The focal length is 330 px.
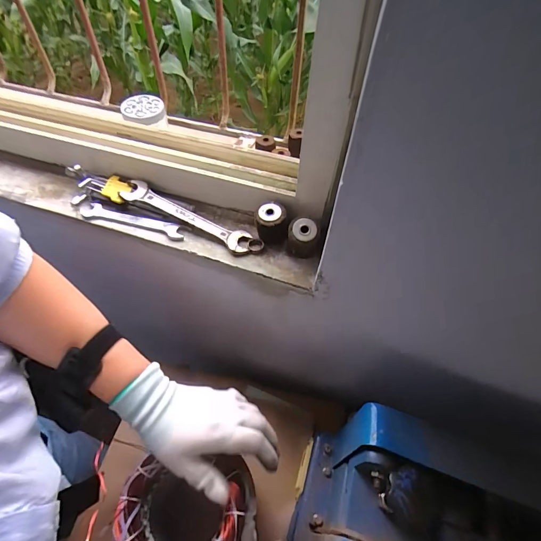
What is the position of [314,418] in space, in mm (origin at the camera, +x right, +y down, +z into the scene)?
(74, 250, 566)

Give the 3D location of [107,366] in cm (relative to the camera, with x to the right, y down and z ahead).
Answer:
(-16.7, 9.8, 34.4)

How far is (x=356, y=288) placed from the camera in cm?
49.5

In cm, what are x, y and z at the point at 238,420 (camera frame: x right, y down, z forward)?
(-3.4, 16.3, 36.3)

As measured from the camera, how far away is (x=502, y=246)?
18.14 inches

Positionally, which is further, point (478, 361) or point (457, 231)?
point (478, 361)

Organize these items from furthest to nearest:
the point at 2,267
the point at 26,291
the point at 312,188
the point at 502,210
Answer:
the point at 502,210 → the point at 312,188 → the point at 26,291 → the point at 2,267

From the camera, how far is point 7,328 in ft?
0.99

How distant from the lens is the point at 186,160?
45.8 cm

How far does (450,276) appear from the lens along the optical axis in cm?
48.3

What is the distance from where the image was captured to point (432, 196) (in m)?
0.43

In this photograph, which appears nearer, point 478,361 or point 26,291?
point 26,291

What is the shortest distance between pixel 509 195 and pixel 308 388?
1.355 ft

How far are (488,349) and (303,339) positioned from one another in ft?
0.92

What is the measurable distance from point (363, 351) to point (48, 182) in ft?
1.79

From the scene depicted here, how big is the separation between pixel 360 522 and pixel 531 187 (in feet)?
1.47

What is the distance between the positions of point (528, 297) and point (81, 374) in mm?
576

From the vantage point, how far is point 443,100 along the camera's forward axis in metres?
0.36

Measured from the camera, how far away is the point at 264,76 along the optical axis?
1484mm

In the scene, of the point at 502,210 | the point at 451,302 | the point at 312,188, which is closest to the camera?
the point at 312,188

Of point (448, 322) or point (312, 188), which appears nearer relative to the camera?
point (312, 188)

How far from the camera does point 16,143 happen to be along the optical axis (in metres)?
0.52

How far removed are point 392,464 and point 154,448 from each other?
9.58 inches
